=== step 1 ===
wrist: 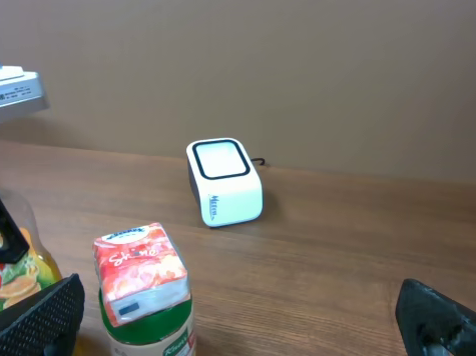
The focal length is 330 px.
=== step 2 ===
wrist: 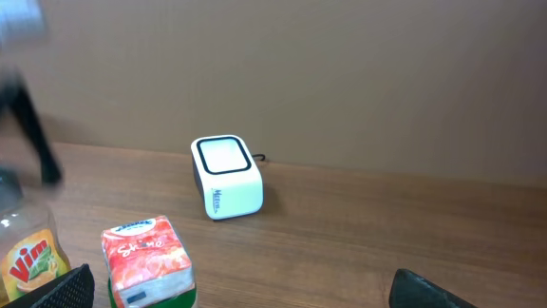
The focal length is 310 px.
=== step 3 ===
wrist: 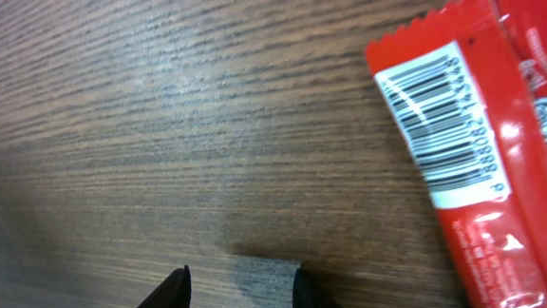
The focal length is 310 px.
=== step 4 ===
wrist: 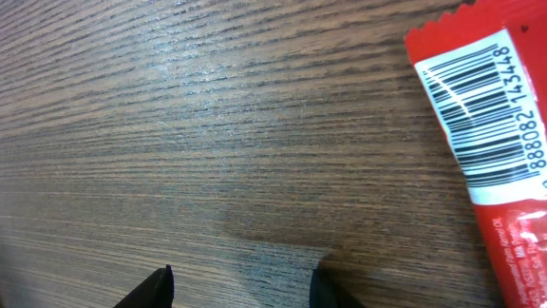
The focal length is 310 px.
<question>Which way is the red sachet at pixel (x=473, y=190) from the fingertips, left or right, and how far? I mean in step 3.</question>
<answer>To line the gripper up with the red sachet at pixel (x=473, y=190), it needs to move 47 mm right.</answer>
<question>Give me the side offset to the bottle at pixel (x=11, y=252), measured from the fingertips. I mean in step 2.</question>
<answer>To be in line with the bottle at pixel (x=11, y=252), the fingertips should slide 173 mm left.</answer>
